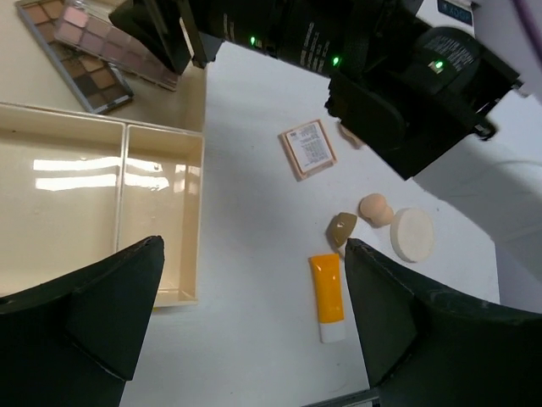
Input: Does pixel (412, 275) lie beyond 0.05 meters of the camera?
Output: yep
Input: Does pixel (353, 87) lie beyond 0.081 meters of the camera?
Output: yep
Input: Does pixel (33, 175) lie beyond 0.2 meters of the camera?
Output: yep
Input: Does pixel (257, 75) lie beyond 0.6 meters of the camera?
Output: nope
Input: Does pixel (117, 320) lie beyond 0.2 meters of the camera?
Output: nope
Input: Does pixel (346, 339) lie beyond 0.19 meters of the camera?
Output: yep
